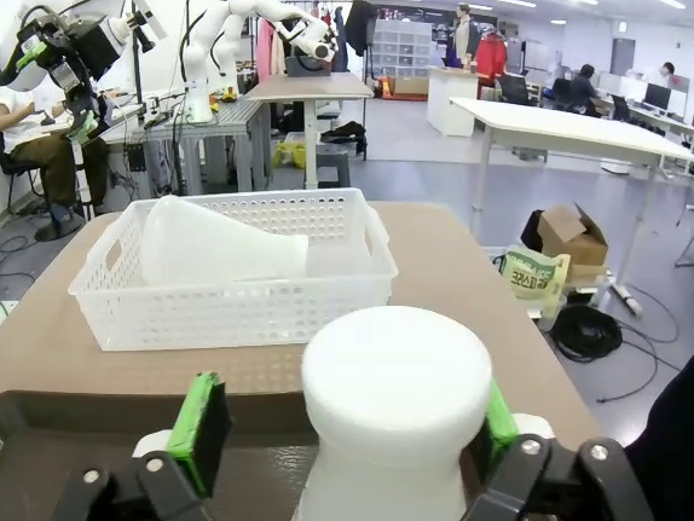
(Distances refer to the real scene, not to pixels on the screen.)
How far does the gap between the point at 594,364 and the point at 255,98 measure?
179.1 cm

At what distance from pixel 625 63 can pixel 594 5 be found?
0.98m

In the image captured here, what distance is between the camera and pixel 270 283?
34.0cm

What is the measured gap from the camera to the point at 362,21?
12.474ft

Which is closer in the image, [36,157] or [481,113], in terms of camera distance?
[481,113]

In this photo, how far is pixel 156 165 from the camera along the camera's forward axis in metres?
2.14

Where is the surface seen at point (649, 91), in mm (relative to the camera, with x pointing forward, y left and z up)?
(4452, -3940, 2237)

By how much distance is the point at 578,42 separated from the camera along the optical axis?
17.569ft

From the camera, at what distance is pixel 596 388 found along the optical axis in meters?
1.42

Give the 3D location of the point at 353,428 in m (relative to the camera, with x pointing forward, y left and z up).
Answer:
(0.092, -0.002, -0.037)

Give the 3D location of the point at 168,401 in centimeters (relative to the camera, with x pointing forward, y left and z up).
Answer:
(28.3, 12.6, -10.0)

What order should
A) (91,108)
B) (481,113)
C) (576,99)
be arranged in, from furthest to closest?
(576,99), (481,113), (91,108)

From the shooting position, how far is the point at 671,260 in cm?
230.9

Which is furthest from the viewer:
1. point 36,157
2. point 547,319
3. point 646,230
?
point 646,230

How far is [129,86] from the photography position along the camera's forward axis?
7.839 ft

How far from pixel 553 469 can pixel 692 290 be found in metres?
2.76

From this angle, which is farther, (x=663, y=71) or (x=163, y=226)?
(x=663, y=71)

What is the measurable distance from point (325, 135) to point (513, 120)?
2.40 m

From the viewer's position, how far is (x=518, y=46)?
548.5 centimetres

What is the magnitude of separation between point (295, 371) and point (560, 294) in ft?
5.14

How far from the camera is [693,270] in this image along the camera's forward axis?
2211mm

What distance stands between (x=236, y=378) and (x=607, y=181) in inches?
172.92

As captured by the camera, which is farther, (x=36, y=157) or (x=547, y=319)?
(x=36, y=157)
